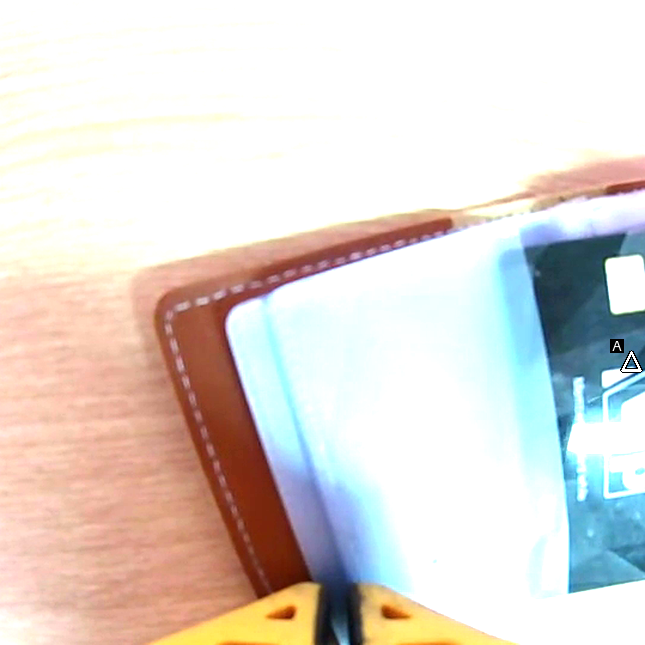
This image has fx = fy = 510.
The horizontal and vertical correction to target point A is 2.5 inches to the right and 1.6 inches up.
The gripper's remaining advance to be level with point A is 0.9 inches.
